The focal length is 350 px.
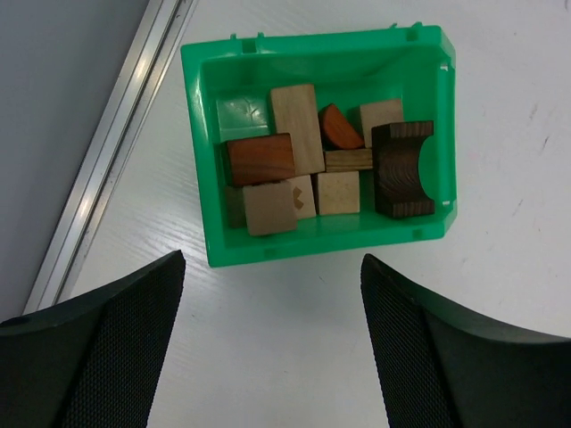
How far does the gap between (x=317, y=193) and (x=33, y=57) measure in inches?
7.13

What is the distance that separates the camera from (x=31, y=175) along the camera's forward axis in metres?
0.220

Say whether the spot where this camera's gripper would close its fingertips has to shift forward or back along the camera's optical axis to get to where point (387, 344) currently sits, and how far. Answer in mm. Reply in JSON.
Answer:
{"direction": "back", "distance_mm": 41}

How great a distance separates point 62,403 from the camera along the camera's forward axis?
7.1 cm

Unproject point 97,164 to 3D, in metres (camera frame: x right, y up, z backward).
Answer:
(-0.136, 0.038, -0.254)

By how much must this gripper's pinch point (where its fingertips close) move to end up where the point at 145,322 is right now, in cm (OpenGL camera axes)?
(-3.8, -1.6, 3.9)

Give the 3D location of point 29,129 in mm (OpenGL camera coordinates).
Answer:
(-149, 51, -202)

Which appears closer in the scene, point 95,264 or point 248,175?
point 248,175

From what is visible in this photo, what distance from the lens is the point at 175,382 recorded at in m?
0.289

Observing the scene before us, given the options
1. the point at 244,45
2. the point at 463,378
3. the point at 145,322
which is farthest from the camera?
the point at 244,45

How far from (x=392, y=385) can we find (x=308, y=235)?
113mm

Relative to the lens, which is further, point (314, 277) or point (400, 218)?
point (314, 277)

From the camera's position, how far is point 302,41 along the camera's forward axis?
0.181 meters

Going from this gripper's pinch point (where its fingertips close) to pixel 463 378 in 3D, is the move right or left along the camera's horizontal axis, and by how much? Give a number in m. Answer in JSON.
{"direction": "right", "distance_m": 0.038}

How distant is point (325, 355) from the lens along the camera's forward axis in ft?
0.984

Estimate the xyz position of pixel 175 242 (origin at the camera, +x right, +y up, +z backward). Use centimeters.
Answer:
(-8.4, -2.0, -27.0)

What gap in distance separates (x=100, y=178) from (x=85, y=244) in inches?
2.09

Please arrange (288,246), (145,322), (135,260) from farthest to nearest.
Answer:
(135,260) → (288,246) → (145,322)

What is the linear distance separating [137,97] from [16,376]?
0.232 meters

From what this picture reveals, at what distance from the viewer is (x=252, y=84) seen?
236mm

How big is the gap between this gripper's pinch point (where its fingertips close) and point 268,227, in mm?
63

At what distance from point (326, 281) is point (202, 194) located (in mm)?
143

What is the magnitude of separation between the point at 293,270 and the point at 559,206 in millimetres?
240

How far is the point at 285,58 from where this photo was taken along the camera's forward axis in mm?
186

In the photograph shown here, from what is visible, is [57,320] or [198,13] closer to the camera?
[57,320]

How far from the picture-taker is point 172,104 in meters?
0.254

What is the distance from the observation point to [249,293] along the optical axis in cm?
28.3
